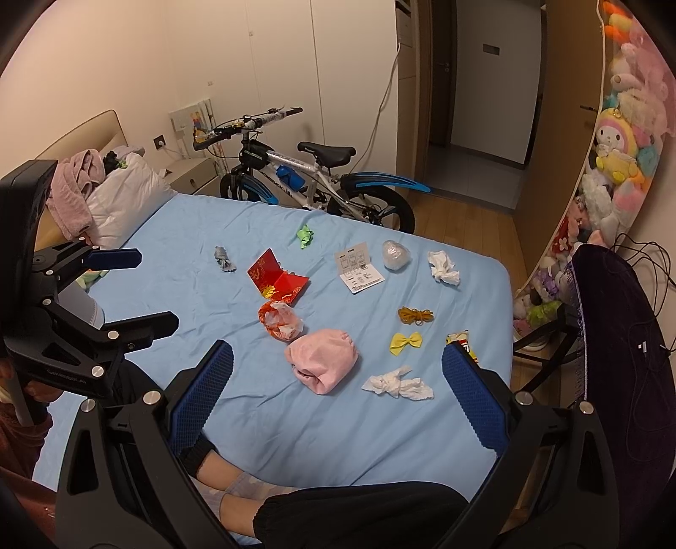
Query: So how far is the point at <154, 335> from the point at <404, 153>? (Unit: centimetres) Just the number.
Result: 145.7
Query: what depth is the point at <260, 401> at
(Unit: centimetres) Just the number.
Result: 43.0
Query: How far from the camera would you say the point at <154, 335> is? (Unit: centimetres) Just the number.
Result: 13.0
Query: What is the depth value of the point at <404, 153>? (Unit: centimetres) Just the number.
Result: 131.1
